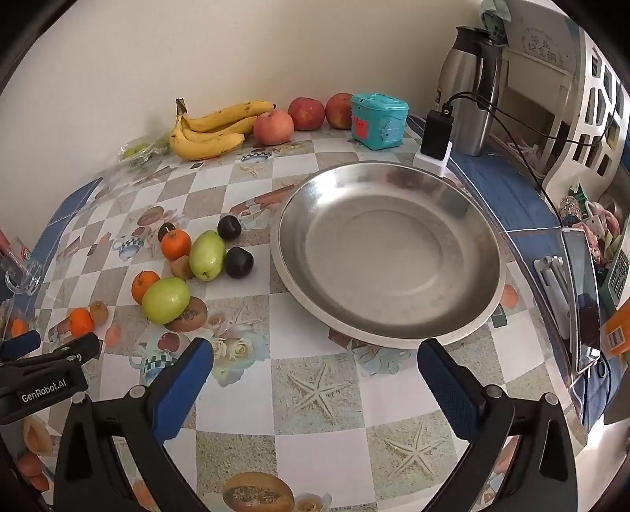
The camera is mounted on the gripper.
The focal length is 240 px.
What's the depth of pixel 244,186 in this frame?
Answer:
Close to 31.4 centimetres.
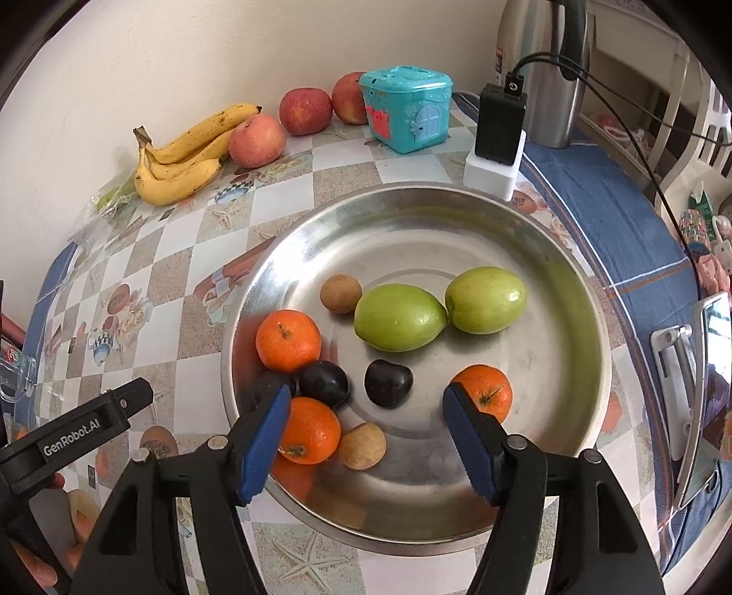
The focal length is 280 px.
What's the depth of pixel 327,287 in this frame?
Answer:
Close to 17.7 centimetres.
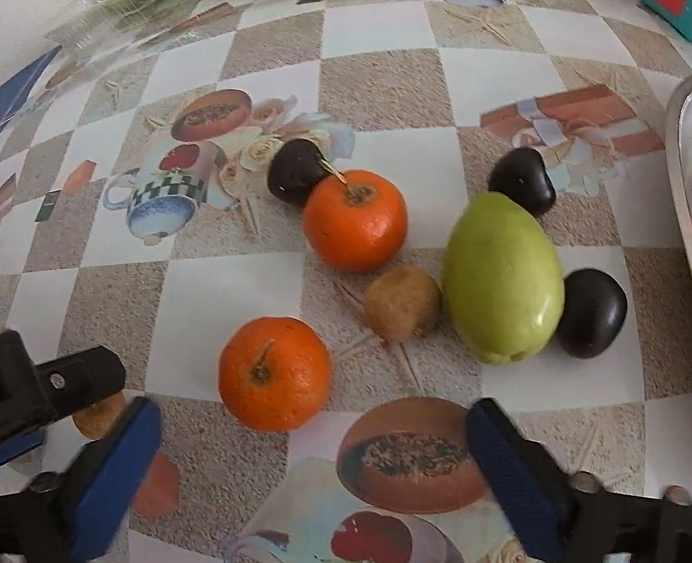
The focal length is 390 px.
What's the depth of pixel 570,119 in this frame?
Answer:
Close to 15.5 centimetres.
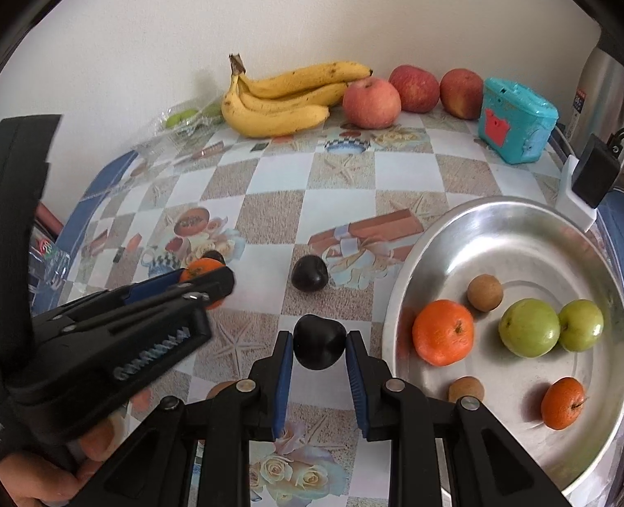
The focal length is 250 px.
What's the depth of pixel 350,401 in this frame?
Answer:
Close to 13.8 centimetres.
